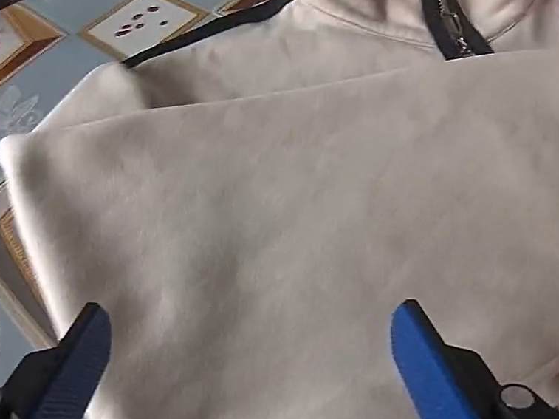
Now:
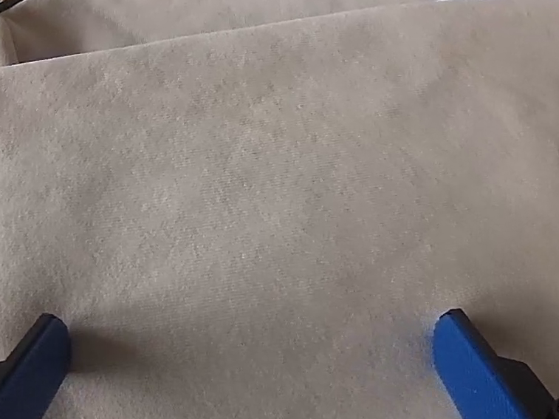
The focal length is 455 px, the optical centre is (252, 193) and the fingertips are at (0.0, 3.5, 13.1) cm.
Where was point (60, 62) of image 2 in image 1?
[191, 108]
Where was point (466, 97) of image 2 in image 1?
[468, 125]
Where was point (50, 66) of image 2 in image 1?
[184, 110]
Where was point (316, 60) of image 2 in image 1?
[366, 105]
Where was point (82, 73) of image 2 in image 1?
[208, 116]
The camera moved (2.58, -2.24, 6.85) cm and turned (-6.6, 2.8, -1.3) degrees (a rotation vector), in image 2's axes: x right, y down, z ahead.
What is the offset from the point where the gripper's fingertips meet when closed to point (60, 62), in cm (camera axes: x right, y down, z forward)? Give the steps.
Match in image 1: (191, 108)
Lens distortion: too large to triangulate
Depth by eye ≈ 14.1 cm
Right of the camera ≈ -6.5 cm
Down from the camera ≈ -4.5 cm
Offset = (right, down, depth) − fingertips = (-6.5, -4.5, 14.1) − (0.0, 3.5, 13.1) = (-6.5, -8.0, 1.0) cm
Between the fingers? no
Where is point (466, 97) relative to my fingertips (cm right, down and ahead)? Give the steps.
Match in image 1: (468, 125)
Lens distortion: too large to triangulate
Depth by eye ≈ 14.0 cm
Right of the camera ≈ 7.3 cm
Down from the camera ≈ -3.2 cm
Offset = (right, down, depth) − fingertips = (7.3, -3.2, 14.0) − (0.0, 3.5, 13.1) = (7.3, -6.7, 0.9) cm
Between the fingers? no
